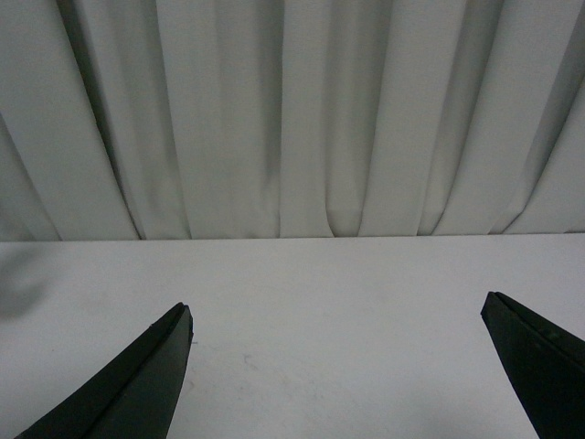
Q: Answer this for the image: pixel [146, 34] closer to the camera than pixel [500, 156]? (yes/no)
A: Yes
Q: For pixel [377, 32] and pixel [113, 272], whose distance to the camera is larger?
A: Pixel [113, 272]
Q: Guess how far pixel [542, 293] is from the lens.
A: Roughly 19.4 inches
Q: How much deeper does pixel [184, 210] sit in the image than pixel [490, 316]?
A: Roughly 18.6 inches
